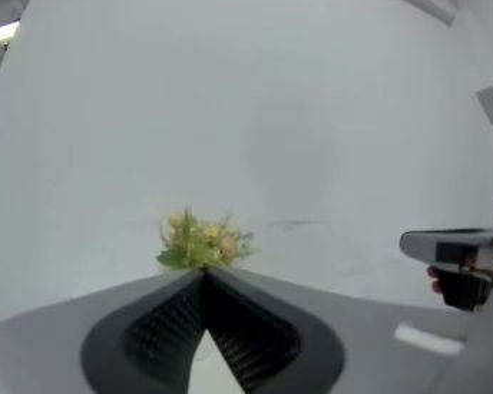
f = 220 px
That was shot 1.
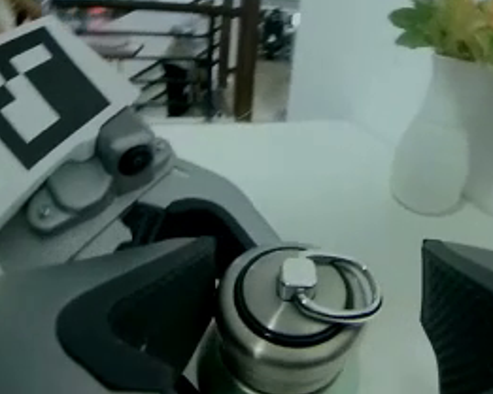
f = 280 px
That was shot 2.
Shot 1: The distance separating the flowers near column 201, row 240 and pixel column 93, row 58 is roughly 593 mm.
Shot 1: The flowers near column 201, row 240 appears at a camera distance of 401 mm.
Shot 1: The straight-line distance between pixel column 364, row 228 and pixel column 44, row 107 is 990 mm.
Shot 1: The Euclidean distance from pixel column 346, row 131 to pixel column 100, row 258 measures 753 mm.
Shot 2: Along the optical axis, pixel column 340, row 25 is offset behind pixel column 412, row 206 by 243 mm.
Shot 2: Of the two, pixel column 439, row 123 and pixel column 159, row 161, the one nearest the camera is pixel column 159, row 161.
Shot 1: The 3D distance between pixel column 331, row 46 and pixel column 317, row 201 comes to 509 mm.
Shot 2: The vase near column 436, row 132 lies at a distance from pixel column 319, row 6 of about 596 mm.
